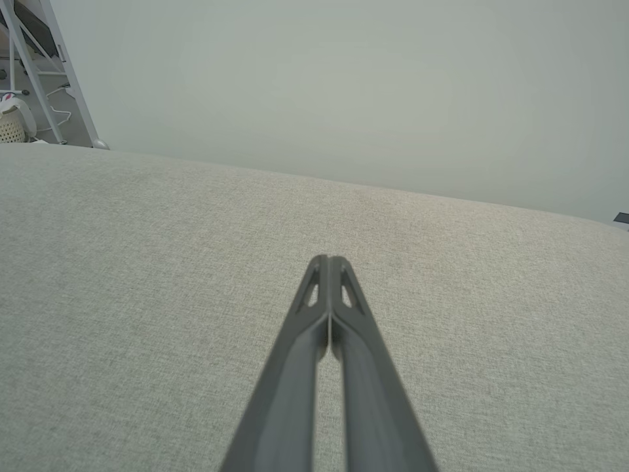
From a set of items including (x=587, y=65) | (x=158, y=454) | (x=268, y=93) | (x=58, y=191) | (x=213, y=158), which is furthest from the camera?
(x=213, y=158)

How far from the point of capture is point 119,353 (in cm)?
21.5

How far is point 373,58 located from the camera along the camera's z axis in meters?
0.499

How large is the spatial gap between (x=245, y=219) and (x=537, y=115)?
47.8cm

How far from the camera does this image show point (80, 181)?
1.245ft

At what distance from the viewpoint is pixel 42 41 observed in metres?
1.788

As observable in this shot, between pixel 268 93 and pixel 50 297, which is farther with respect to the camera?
pixel 268 93

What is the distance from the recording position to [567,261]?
327mm

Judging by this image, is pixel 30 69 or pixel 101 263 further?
pixel 30 69

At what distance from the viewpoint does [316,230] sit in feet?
1.067

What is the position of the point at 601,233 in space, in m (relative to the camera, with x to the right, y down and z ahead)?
(0.356, -0.004, 0.387)

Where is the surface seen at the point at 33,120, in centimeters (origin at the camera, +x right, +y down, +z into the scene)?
(-111.2, -45.4, 124.1)

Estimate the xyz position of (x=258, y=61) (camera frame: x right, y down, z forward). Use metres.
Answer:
(-0.096, -0.296, 0.545)

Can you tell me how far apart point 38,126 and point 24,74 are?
91.7cm

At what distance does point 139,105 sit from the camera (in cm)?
66.0

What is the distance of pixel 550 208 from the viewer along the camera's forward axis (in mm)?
572

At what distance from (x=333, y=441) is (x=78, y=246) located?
0.271 meters

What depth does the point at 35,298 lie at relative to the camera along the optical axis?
0.245 metres

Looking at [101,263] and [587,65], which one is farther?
[587,65]

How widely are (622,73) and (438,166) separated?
27.9cm

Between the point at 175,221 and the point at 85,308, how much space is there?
114 millimetres

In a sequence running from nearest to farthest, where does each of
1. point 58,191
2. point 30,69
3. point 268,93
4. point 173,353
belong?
point 173,353
point 58,191
point 268,93
point 30,69
